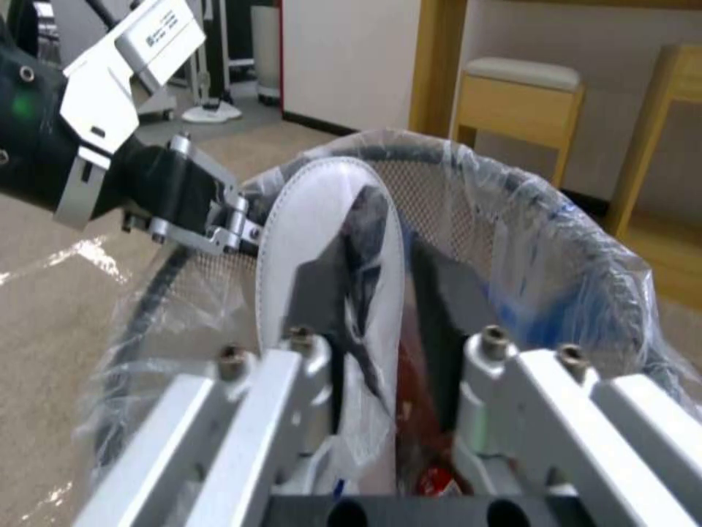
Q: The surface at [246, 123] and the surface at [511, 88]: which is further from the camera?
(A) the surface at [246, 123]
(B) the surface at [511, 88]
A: A
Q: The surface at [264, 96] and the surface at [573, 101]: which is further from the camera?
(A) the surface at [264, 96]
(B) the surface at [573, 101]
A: A
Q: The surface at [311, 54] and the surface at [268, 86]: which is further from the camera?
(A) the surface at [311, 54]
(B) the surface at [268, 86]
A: B
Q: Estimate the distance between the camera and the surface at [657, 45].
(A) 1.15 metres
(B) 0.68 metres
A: A
